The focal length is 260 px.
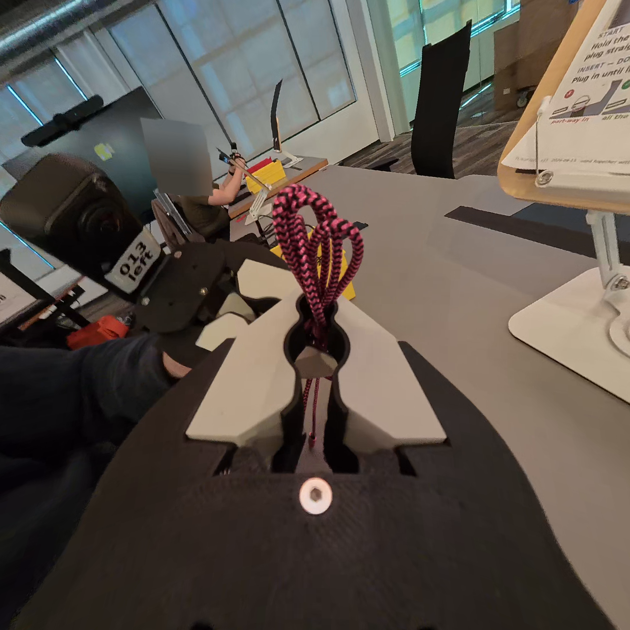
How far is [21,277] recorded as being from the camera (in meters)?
0.60

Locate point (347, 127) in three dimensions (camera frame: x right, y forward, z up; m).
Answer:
(0.580, 4.696, 3.338)

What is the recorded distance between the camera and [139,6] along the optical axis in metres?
3.40

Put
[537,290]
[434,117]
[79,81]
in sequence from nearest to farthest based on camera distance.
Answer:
1. [537,290]
2. [434,117]
3. [79,81]

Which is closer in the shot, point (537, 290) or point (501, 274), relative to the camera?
point (537, 290)

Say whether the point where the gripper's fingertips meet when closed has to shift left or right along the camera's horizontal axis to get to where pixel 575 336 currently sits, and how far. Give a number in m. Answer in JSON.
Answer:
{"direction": "right", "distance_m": 0.289}

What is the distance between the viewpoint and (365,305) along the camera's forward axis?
49.6cm

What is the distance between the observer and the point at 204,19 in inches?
143.13

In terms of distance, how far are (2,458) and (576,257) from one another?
746 millimetres

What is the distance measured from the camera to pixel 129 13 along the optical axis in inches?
134.28

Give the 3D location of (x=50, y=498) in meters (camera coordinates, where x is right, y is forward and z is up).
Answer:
(-0.278, 0.278, -0.193)

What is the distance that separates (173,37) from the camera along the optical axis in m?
3.64

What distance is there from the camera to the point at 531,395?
0.894 feet

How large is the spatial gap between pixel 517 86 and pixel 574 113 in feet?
13.91

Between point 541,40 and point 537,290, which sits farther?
point 541,40

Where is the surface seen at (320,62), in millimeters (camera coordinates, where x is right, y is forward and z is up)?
(91, 4200, 4007)

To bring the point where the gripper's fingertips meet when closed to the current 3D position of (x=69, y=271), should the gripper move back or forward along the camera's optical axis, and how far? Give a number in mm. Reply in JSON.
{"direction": "forward", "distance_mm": 4139}

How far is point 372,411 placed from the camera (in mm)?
70

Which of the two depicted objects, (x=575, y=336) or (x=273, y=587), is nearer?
(x=273, y=587)

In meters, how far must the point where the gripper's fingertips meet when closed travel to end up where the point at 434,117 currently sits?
1.31

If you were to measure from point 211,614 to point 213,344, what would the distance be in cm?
13.7

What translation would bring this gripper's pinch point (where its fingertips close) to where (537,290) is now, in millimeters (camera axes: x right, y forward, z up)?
(304, 209, 18)

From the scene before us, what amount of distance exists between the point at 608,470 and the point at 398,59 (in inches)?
237.62

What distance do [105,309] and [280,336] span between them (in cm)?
515.0

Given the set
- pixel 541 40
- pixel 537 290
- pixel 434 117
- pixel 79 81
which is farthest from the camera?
pixel 79 81

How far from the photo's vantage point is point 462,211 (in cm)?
60.3

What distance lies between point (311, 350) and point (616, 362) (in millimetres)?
322
